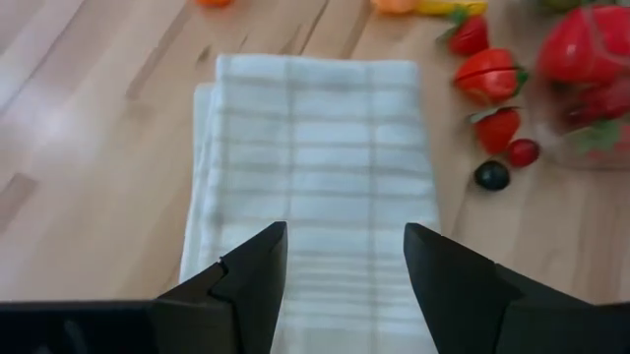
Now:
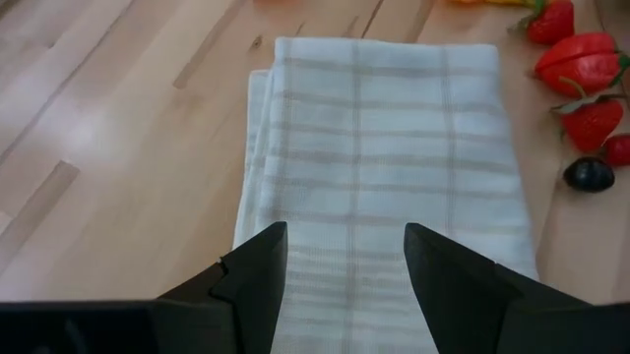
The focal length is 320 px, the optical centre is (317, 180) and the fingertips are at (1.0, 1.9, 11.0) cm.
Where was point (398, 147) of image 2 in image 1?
[327, 157]
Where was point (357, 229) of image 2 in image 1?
[291, 230]
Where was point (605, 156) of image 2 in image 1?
[507, 159]
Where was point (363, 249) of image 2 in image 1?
[298, 248]
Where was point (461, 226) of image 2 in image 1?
[380, 225]
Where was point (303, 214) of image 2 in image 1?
[243, 219]
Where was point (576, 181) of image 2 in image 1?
[482, 181]
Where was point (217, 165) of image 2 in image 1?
[168, 174]
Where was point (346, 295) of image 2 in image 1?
[285, 288]
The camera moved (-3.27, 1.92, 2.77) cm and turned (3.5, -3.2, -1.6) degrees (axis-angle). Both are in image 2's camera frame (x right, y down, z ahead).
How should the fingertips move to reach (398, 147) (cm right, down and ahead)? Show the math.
In image 1: (327, 157)
Lens distortion: small
With the camera's turn undone = (327, 157) rotated by (-3.5, 3.2, 1.6) degrees = (345, 177)
Parallax in x = 345 - 398 = -53 px
Pixels from centre = 345 - 317 = 28 px
Depth = (focal length * move right - pixels from centre * move ahead) / parallax = (320 * (-3.27) - 28 * 2.77) / (-53) = (-1046.4 - 77.56) / (-53) = -1123.96 / (-53) = 21.2 cm
Right of the camera = (x - centre x) * depth / focal length = (398 - 317) * 21.2 / 320 = 5.4 cm
Down from the camera = (y - centre y) * depth / focal length = (147 - 180) * 21.2 / 320 = -2.2 cm
From the fingertips = (right, down, depth) - fingertips = (5.4, -2.2, 21.2) - (1.0, 1.9, 11.0) = (4.4, -4.1, 10.2) cm
Between the fingers? no
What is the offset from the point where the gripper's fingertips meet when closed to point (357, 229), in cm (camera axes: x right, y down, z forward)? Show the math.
In image 1: (291, 230)
Lens distortion: small
With the camera's turn undone = (291, 230) rotated by (-3.5, 3.2, 1.6) degrees = (307, 250)
Parallax in x = 307 - 357 = -50 px
Pixels from centre = 307 - 317 = -10 px
Depth = (focal length * move right - pixels from centre * move ahead) / parallax = (320 * (-3.27) - (-10) * 2.77) / (-50) = (-1046.4 - (-27.7)) / (-50) = -1018.7 / (-50) = 20.4 cm
Right of the camera = (x - centre x) * depth / focal length = (357 - 317) * 20.4 / 320 = 2.5 cm
Down from the camera = (y - centre y) * depth / focal length = (229 - 180) * 20.4 / 320 = 3.1 cm
From the fingertips = (right, down, depth) - fingertips = (2.5, 3.1, 20.4) - (1.0, 1.9, 11.0) = (1.5, 1.2, 9.4) cm
Between the fingers? no
